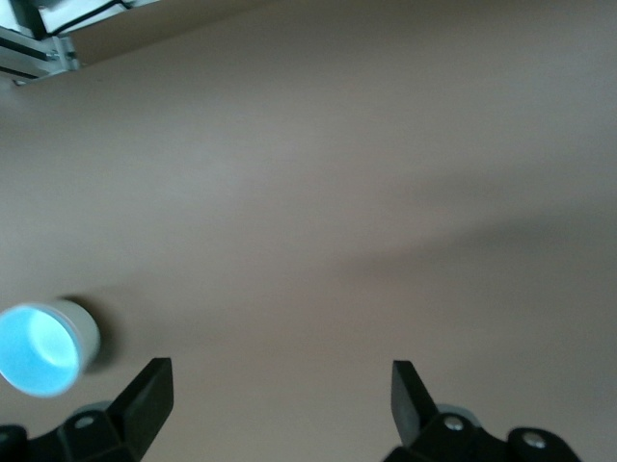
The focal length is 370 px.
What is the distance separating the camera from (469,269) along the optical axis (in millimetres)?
436

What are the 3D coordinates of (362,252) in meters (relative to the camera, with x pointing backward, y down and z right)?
(-0.447, 0.024, 0.062)

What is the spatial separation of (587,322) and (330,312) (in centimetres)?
30.3

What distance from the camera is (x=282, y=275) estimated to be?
465 mm

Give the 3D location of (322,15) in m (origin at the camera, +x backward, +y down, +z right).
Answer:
(-0.404, -0.237, 0.013)

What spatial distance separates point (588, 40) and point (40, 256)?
2.288ft

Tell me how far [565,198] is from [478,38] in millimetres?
200

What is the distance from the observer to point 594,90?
390 millimetres

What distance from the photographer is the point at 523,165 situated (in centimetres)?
41.0

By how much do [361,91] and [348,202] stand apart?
0.12 m

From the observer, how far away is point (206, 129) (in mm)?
441

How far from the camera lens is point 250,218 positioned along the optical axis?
0.46 m

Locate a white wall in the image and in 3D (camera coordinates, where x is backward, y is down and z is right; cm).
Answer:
(289, 192), at (-44.5, -4.7, -2.5)

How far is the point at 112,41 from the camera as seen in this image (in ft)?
1.42

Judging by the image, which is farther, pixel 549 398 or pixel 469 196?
pixel 549 398

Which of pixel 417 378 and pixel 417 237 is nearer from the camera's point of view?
pixel 417 378

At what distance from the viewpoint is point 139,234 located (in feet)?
1.56

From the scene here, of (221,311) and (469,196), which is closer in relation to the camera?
(469,196)
